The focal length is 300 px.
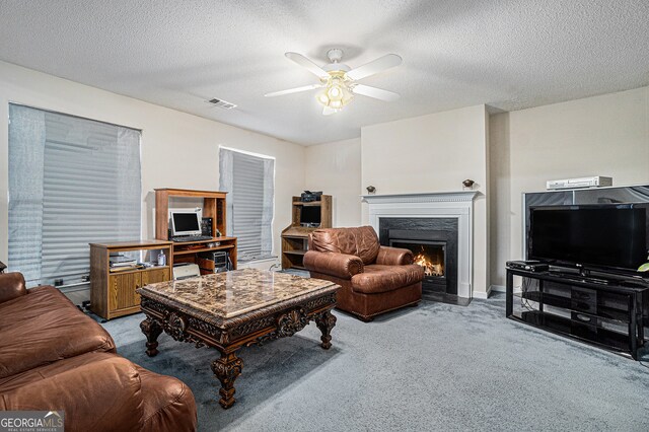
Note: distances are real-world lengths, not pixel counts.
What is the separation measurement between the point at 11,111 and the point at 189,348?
296 centimetres

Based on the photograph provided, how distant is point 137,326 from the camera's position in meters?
2.98

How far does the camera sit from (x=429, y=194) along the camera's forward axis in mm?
4262

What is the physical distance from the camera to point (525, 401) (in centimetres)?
181

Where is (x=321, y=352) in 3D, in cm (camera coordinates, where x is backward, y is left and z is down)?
(-242, 2, 108)

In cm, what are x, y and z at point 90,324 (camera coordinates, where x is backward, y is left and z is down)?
(-166, 128, 59)

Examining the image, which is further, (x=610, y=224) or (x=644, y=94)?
(x=644, y=94)

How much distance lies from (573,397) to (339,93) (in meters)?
2.66

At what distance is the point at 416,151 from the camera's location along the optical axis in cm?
452

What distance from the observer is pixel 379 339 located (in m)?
2.70

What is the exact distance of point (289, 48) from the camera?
264cm

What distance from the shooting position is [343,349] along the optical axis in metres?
2.48

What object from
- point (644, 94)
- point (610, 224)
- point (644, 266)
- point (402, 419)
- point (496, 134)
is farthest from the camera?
point (496, 134)

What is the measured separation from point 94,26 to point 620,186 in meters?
5.09

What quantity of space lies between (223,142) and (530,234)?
4.47 metres

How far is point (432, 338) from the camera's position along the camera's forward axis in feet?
8.96

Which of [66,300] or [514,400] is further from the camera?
[66,300]

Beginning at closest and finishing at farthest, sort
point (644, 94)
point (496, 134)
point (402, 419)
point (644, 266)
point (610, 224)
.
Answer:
point (402, 419), point (644, 266), point (610, 224), point (644, 94), point (496, 134)

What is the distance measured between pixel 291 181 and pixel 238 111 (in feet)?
6.96

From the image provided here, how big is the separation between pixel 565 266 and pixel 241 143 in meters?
4.76

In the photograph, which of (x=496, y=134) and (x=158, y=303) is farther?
(x=496, y=134)

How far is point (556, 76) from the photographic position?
10.3ft

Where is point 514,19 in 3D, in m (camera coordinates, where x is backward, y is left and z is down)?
(-2.24, -1.40, -1.44)
